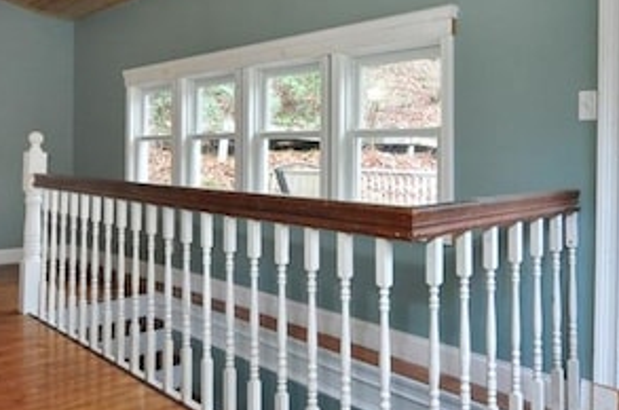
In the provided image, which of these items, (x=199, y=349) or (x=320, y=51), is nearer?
(x=320, y=51)

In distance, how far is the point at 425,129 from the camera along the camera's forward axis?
9.52ft

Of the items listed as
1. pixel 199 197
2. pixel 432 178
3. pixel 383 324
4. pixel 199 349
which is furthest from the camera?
pixel 199 349

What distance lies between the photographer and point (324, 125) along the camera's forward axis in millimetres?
3362

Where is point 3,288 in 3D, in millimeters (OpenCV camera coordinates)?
(-2121, 559, 4399)

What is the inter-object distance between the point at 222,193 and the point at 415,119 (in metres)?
1.20

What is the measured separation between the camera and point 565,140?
2345 millimetres

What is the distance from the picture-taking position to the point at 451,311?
8.94 ft

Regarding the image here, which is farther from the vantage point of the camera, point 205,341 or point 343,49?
point 343,49

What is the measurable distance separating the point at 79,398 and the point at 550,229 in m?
1.89

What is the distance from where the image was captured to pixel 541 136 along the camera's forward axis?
241cm

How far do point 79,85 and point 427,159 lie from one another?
382 cm

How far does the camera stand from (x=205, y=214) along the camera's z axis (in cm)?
226

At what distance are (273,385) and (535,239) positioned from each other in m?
2.10

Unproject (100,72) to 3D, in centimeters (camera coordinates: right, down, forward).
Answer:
(-180, -115, 527)

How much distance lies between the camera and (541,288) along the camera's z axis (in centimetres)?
241

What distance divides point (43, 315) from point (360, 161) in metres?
1.96

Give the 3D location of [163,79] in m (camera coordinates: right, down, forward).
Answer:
(-1.06, -0.93, 4.47)

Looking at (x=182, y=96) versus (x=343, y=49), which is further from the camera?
(x=182, y=96)

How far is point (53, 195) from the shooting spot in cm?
345

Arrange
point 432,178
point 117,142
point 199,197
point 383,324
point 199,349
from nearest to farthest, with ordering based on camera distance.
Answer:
point 383,324, point 199,197, point 432,178, point 199,349, point 117,142

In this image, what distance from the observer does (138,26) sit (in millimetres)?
4767

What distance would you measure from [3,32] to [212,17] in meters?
2.29
